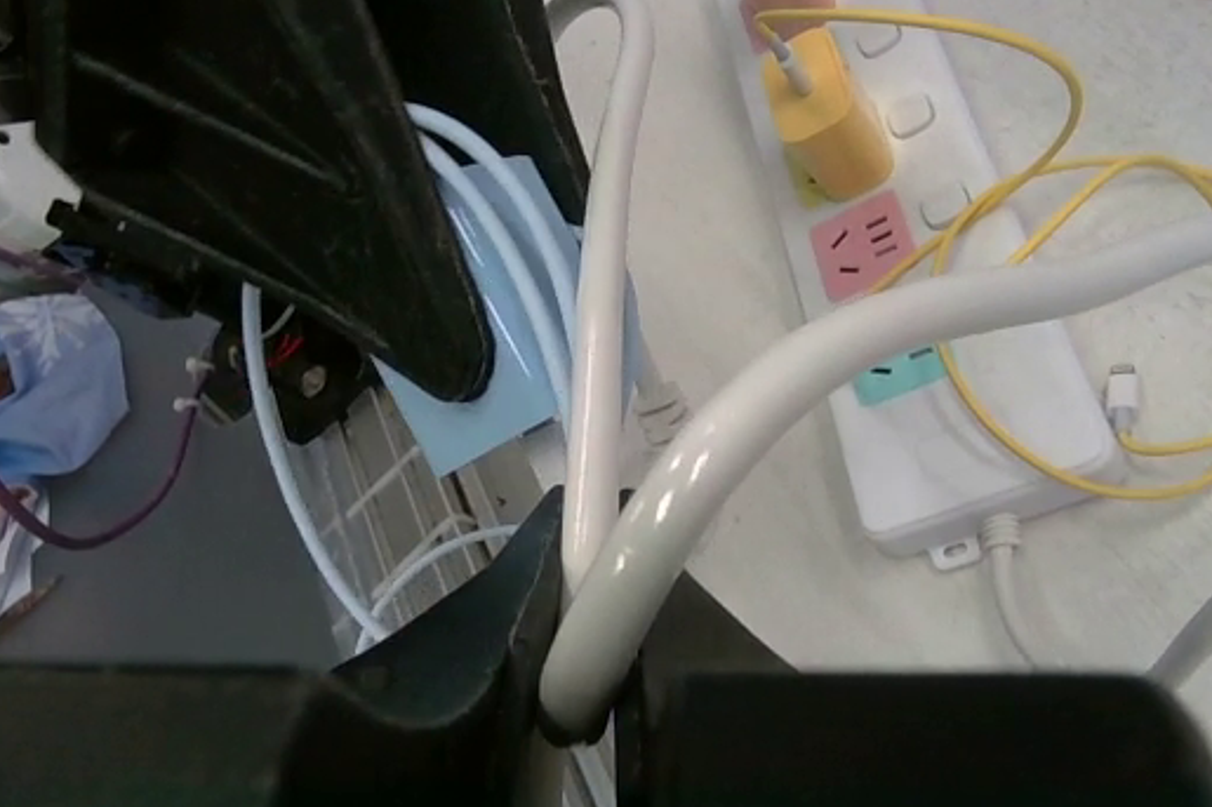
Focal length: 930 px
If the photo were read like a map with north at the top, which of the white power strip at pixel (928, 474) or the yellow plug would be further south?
The white power strip.
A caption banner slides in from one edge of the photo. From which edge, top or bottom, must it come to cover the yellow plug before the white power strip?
Top.
